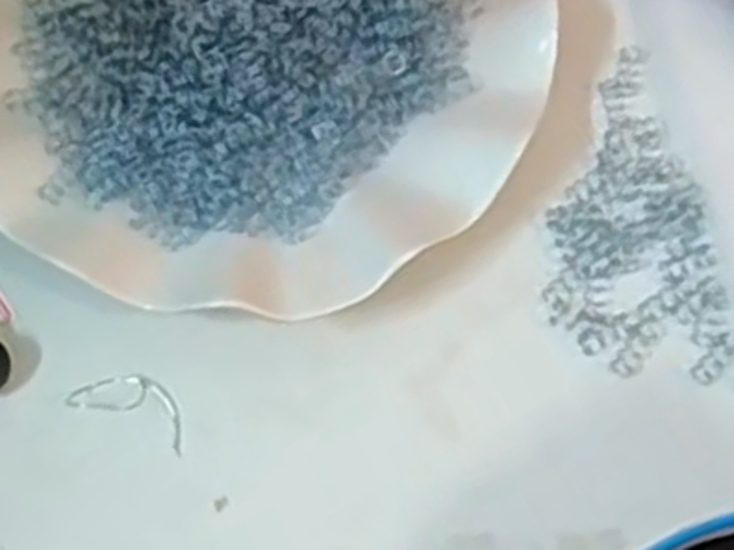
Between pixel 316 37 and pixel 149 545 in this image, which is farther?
pixel 316 37

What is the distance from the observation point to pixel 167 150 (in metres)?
0.349

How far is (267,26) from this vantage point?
361 mm

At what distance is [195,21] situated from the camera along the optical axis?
14.12 inches

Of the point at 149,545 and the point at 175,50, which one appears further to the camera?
the point at 175,50

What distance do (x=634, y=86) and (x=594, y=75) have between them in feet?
0.043

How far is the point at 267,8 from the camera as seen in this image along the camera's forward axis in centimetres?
36.2

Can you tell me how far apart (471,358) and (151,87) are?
0.123m

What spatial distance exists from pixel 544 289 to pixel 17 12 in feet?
0.608

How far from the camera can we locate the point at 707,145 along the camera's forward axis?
0.365 metres

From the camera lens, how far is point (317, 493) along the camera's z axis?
12.86 inches

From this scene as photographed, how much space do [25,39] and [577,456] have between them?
0.680 feet

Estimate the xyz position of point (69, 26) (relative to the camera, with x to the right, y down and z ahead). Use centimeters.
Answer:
(-9.3, -7.8, 37.2)

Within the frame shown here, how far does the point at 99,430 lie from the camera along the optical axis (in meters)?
0.330

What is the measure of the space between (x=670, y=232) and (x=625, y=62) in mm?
60

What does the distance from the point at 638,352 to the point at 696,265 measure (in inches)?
1.26

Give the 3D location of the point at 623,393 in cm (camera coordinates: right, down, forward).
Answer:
(7.1, 3.3, 33.8)

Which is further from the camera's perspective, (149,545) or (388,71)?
(388,71)

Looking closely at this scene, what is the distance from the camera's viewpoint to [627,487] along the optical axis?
32.8 centimetres

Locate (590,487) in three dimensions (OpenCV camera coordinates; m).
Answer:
(0.060, 0.057, 0.328)

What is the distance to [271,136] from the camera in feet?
1.165
